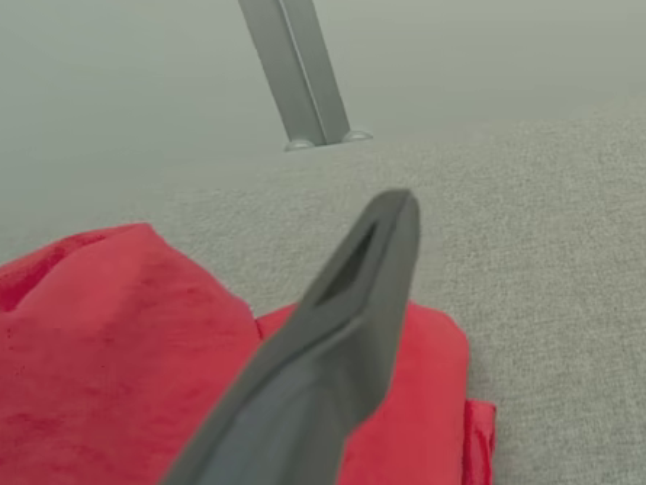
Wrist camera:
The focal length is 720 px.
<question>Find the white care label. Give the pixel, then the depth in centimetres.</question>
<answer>White care label not visible</answer>
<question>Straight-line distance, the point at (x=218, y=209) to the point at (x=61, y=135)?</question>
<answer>52.9 centimetres</answer>
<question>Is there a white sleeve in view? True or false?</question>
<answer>False</answer>
